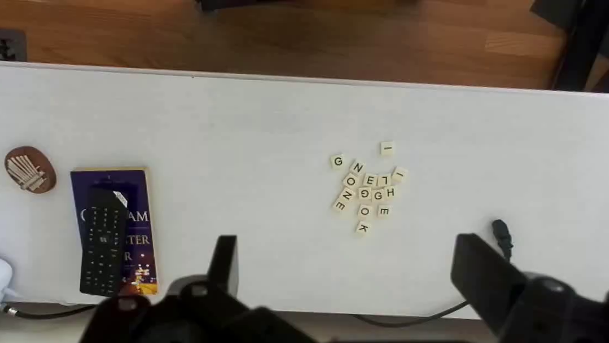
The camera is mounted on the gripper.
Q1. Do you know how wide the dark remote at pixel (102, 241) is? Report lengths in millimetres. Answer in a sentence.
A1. To fit around the dark remote at pixel (102, 241), the fingers should spread 58 millimetres.

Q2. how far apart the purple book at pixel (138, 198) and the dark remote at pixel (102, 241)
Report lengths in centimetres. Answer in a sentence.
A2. The dark remote at pixel (102, 241) lies at a distance from the purple book at pixel (138, 198) of about 7.9 centimetres.

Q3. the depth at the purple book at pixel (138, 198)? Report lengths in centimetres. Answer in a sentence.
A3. In this image, the depth of the purple book at pixel (138, 198) is roughly 57.1 centimetres.

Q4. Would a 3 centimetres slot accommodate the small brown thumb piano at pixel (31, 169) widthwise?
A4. No.

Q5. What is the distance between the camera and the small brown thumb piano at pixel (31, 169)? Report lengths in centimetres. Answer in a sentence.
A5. From the viewpoint of this photo, the small brown thumb piano at pixel (31, 169) is 58.8 centimetres away.

